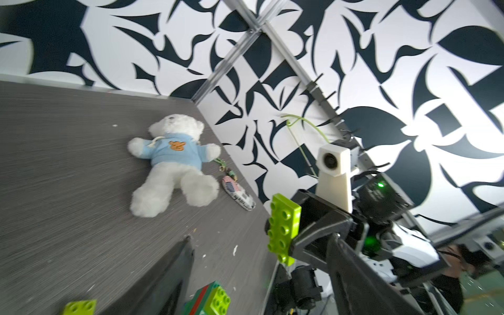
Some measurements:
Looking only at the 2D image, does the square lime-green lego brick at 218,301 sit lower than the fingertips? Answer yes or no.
Yes.
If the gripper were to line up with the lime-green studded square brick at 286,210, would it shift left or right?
right
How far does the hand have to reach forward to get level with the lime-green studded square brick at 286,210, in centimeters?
6.0
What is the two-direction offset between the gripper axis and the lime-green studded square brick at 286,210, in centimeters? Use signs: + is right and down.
2.7, 3.1
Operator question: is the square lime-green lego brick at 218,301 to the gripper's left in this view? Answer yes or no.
Yes.
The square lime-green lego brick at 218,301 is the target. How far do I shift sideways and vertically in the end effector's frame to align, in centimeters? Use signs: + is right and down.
-6.3, 24.5
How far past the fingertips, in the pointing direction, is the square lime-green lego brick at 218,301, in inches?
3.6
